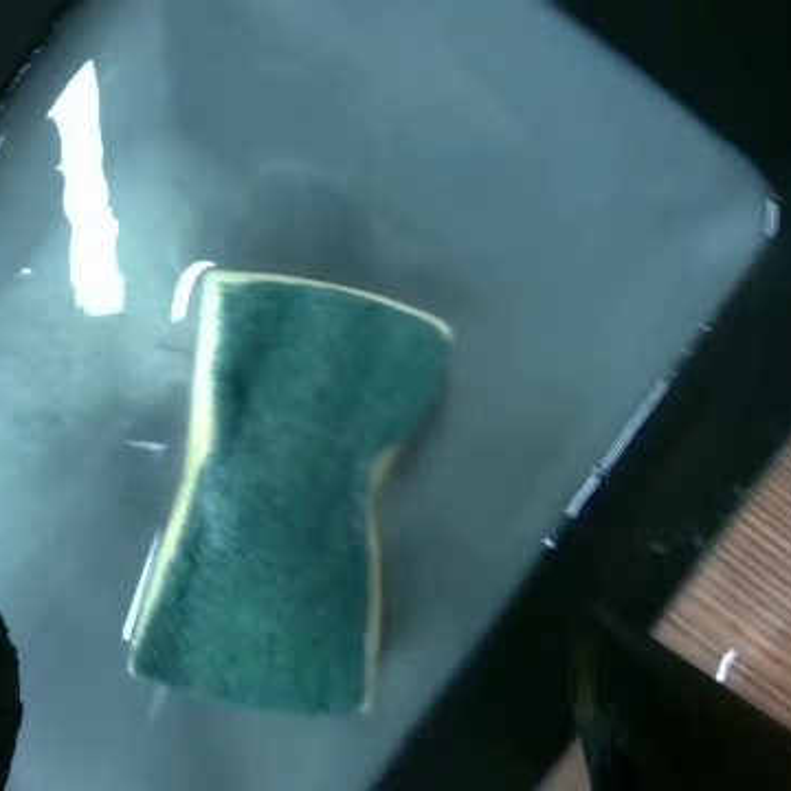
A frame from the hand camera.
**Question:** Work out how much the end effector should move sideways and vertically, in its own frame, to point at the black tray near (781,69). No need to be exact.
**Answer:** 10 centimeters right / 7 centimeters up.

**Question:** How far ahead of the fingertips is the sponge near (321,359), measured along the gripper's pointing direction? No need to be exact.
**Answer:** About 6 centimeters.

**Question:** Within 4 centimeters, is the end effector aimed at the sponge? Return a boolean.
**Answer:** True

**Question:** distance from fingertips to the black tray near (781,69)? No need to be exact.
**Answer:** About 16 centimeters.

